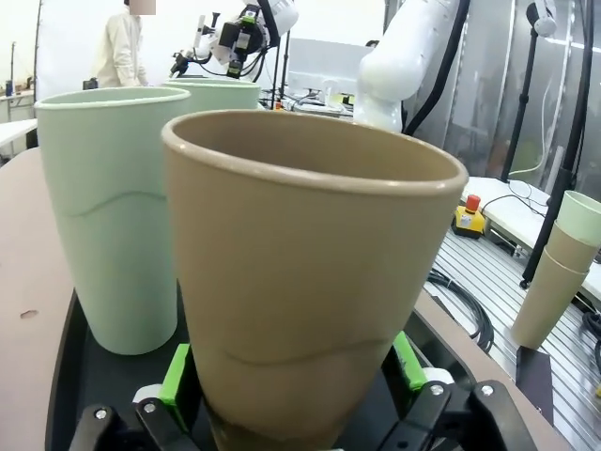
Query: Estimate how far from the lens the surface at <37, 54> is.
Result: 210.1 centimetres
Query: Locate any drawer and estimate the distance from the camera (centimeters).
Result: I don't see the drawer anywhere in the frame.
